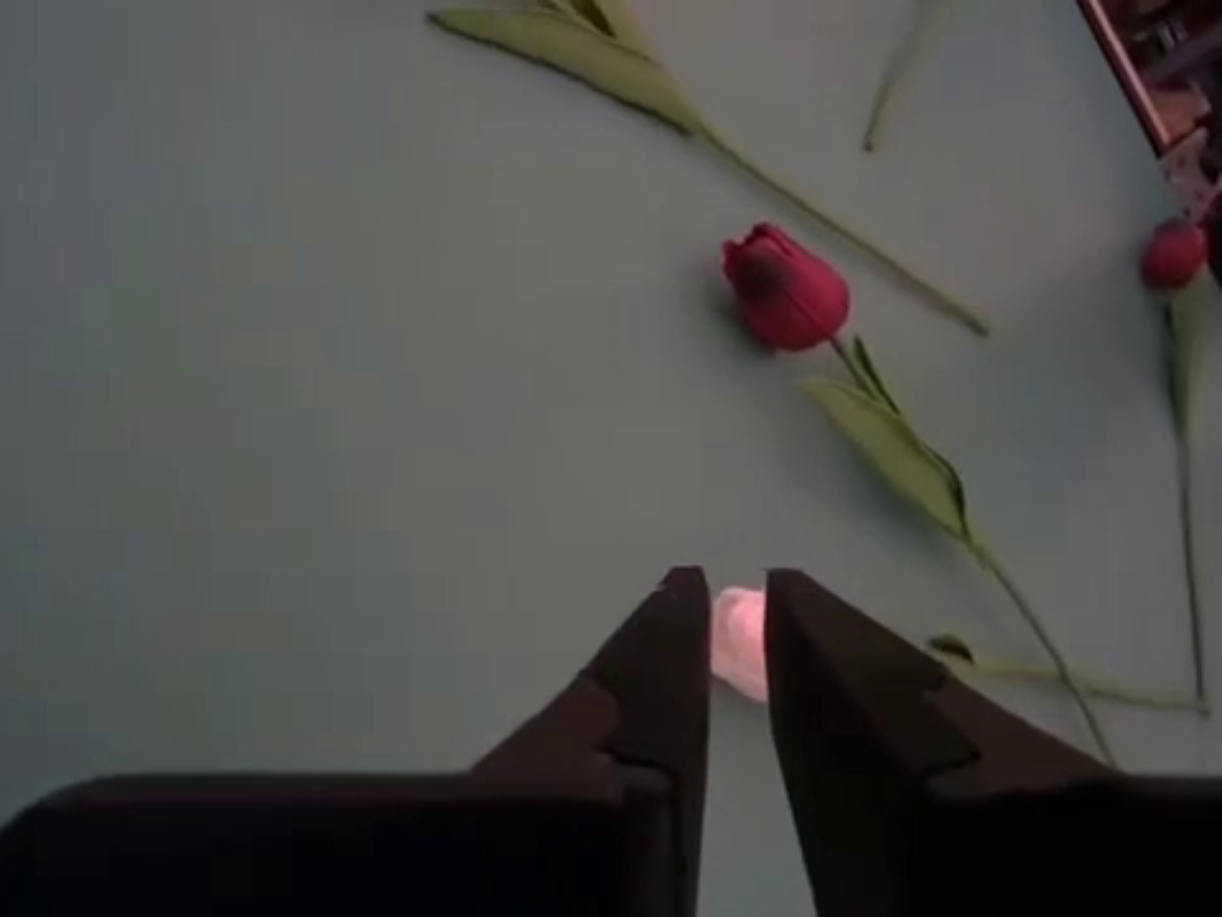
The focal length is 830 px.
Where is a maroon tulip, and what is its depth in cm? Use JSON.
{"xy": [785, 289], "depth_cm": 26.8}
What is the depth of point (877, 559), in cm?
29.8
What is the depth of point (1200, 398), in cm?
52.6
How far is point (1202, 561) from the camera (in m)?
0.466
